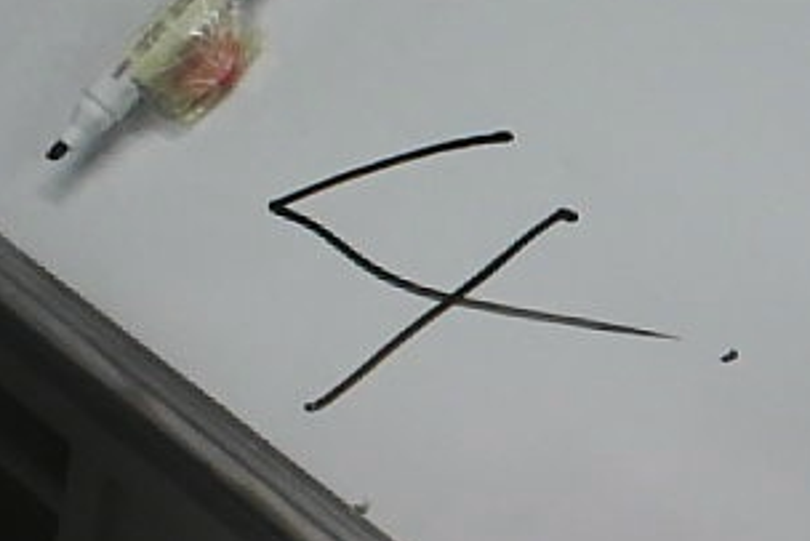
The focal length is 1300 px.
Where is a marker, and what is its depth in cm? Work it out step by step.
Pixel: (187, 54)
Edge pixels: (162, 8), (237, 76)
Apparent size = √((237 - 162)² + (76 - 8)²) = 101 px
True size ≈ 3.3 cm
Distance = focal length · true size / apparent size = 1300 · 3.3 / 101 = 42.5 cm
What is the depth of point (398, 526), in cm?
38.7
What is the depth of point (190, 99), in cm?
45.5
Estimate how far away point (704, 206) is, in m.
0.401
